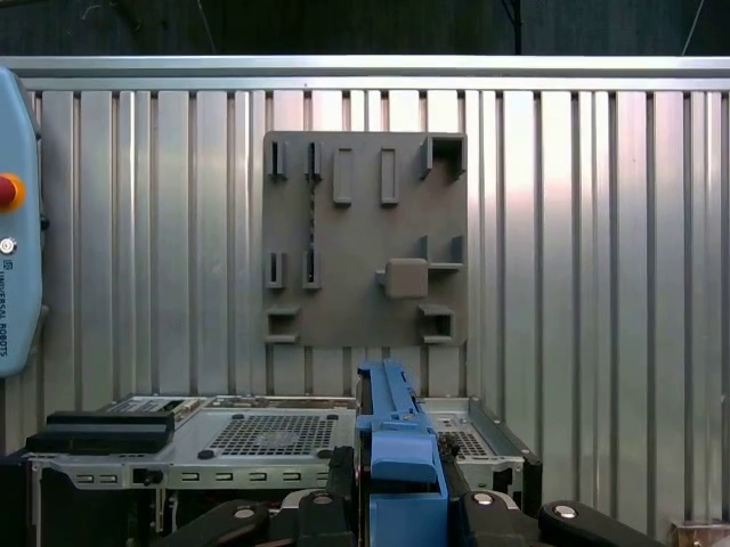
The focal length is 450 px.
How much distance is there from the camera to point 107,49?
1.278 m

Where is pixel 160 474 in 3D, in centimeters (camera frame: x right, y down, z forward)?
(-13.3, 12.7, 29.0)

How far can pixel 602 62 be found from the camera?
46.4 cm

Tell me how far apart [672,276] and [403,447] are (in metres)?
0.462

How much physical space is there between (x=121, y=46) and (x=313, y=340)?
127.5 centimetres

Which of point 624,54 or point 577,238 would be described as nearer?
point 577,238

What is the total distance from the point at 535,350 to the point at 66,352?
0.483 metres

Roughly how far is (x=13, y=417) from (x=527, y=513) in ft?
1.631

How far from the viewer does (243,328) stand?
461 millimetres

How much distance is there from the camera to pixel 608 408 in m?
0.468

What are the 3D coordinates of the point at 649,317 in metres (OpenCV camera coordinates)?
(0.297, 0.040, 0.467)

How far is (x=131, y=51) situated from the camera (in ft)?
4.195

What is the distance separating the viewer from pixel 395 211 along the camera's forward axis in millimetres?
454

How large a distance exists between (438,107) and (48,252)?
0.428 metres

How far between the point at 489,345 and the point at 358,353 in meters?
0.136

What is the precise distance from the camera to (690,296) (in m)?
0.468

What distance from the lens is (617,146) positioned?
46.7 centimetres

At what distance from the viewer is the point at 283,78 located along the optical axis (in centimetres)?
46.1

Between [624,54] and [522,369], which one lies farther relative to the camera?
[624,54]

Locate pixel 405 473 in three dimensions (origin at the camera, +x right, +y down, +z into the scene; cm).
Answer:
(1.1, 5.3, 12.2)
